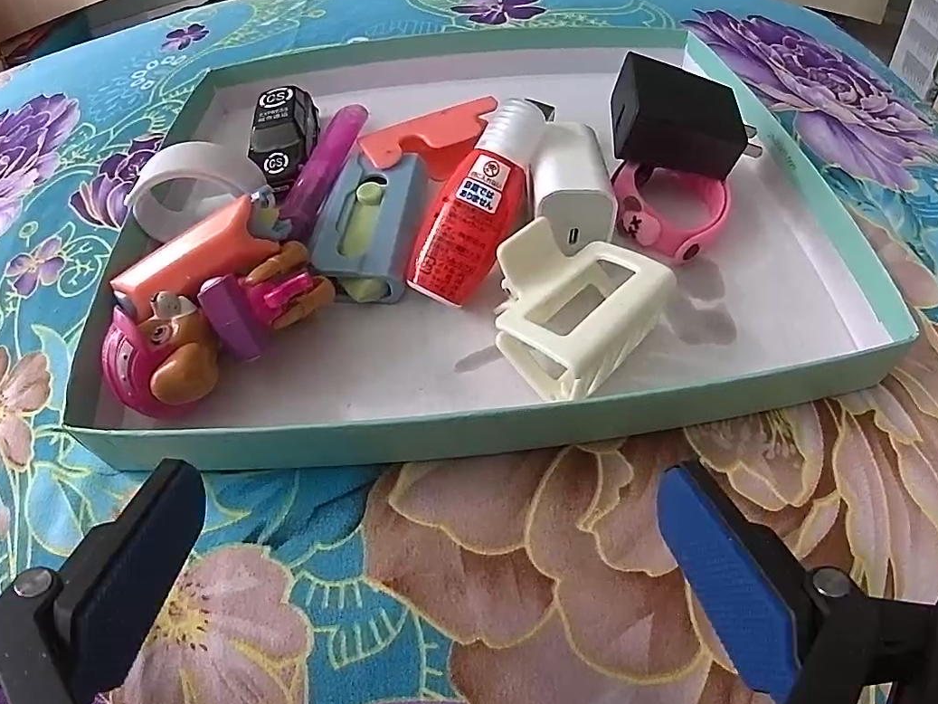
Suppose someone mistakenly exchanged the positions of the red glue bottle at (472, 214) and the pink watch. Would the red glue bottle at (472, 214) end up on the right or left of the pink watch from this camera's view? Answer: right
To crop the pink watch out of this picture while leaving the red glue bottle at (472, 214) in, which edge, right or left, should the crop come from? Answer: right
